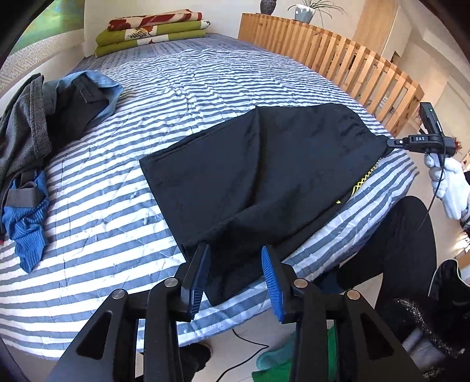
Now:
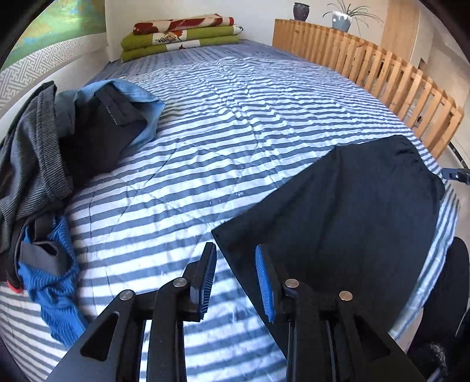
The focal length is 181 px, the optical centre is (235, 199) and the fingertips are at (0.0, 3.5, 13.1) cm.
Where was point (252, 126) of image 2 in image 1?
[188, 99]
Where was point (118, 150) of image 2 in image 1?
[86, 121]
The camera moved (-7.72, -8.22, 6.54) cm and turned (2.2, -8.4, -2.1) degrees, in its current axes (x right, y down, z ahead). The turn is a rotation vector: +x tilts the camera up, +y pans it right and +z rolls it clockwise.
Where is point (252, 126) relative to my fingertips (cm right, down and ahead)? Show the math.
Same point in image 1: (188, 99)
Lens distortion: too large to triangulate
Depth by eye: about 31.1 cm
Right of the camera: about 3.2 cm
Down from the camera: about -13.3 cm
Offset = (right, down, depth) - fingertips = (3.2, -13.3, 31.1) - (0.0, 3.5, 13.1) = (3.2, -16.8, 18.0) cm
Would the fingertips close on that exact spot? no
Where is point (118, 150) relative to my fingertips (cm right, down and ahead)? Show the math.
Same point in image 1: (86, 121)
Lens distortion: too large to triangulate
Depth by eye: about 23.6 cm
Right of the camera: about -18.5 cm
Down from the camera: about -7.9 cm
Offset = (right, down, depth) - fingertips = (-18.5, -7.9, 23.6) - (0.0, 3.5, 13.1) = (-18.5, -11.4, 10.5) cm
Would the fingertips close on that exact spot? no
